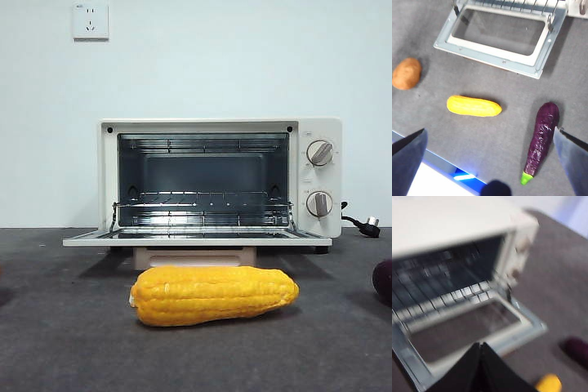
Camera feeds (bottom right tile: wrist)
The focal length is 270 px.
the oven at (434, 242) sideways correction: 2.9 in to the left
the oven at (434, 242) along-axis offset from fingertips: 13.2 in
